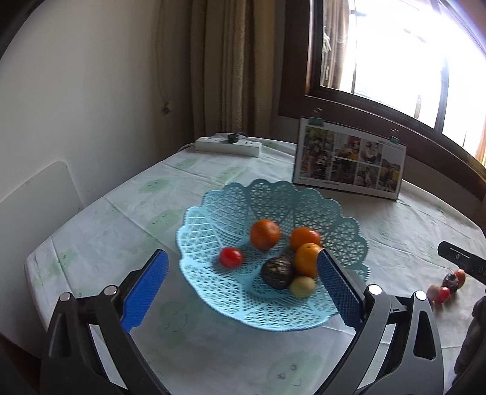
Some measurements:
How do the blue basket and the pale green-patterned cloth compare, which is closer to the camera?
pale green-patterned cloth
